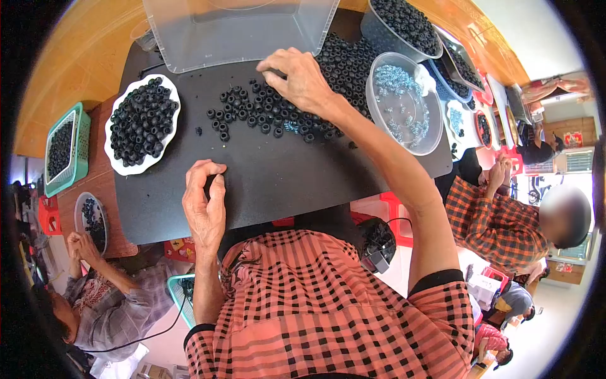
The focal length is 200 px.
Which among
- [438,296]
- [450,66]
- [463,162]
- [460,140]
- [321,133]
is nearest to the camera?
[438,296]

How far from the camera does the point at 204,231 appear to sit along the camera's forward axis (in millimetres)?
227

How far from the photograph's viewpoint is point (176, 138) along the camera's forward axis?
0.264m

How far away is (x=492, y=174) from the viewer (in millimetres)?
533

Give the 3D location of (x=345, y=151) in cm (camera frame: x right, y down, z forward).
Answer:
(6.7, -6.2, 35.7)

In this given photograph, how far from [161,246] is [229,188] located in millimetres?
821

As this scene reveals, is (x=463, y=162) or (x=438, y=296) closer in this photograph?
(x=438, y=296)

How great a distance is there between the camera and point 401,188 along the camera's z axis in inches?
10.50

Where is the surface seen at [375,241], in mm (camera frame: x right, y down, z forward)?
(275, 239, 759)

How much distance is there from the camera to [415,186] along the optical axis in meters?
0.252

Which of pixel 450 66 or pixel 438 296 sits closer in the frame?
pixel 438 296

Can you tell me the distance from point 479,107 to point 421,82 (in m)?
0.647

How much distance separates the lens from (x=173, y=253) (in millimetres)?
772

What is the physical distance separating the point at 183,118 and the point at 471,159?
3.446 feet

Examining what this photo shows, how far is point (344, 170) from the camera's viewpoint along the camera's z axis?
358mm

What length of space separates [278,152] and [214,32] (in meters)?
0.303

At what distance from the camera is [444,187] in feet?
2.320

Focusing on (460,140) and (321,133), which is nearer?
(321,133)

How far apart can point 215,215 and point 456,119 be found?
2.757 ft

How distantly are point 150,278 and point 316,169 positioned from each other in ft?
2.717

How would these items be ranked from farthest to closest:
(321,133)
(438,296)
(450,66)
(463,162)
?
(463,162)
(450,66)
(321,133)
(438,296)

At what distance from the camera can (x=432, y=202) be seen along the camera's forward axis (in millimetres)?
245

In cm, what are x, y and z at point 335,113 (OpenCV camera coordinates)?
(3.4, -9.7, 25.2)
